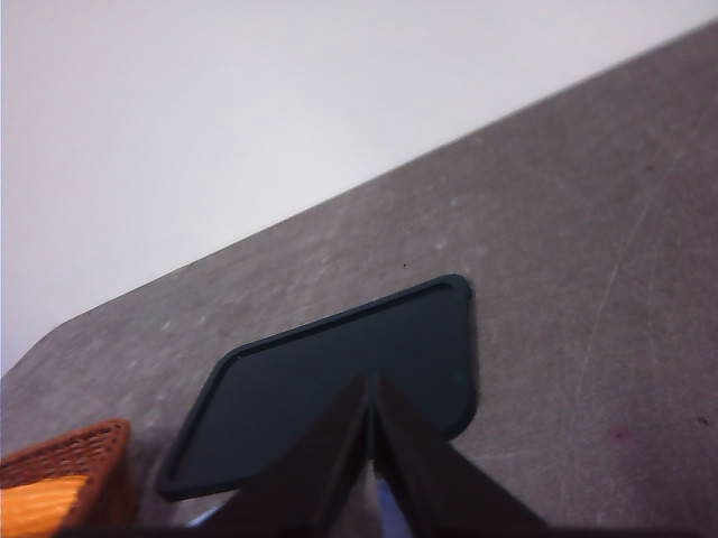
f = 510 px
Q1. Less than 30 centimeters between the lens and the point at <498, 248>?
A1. nope

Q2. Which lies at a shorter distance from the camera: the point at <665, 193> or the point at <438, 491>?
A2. point at <438, 491>

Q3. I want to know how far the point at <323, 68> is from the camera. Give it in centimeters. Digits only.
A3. 67.3

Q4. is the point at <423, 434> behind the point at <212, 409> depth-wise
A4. nope

